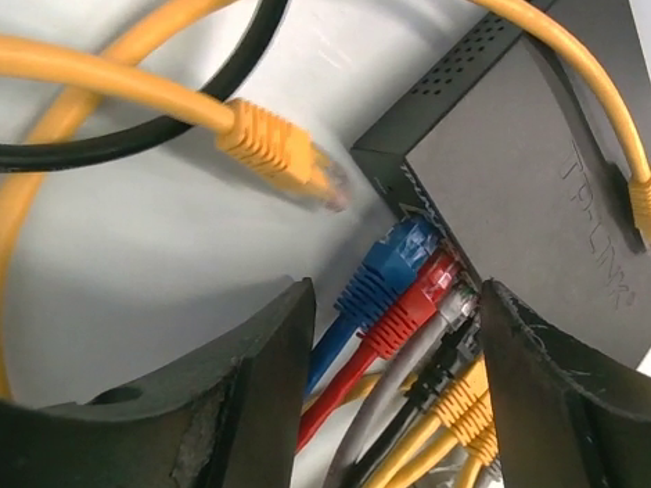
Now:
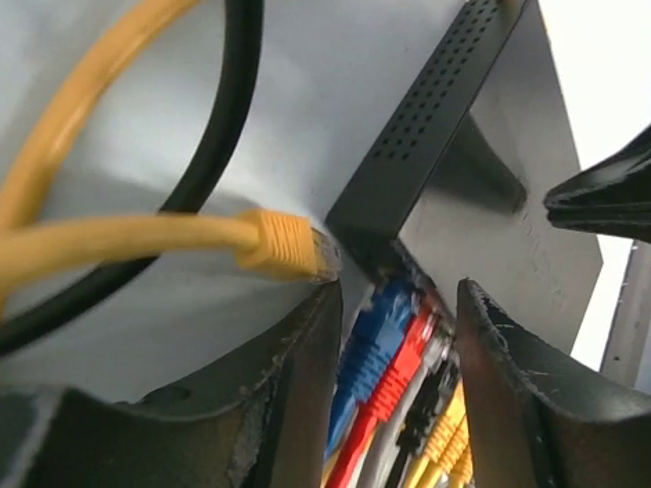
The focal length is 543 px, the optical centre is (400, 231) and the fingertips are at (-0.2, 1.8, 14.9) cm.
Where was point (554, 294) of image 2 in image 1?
[620, 288]
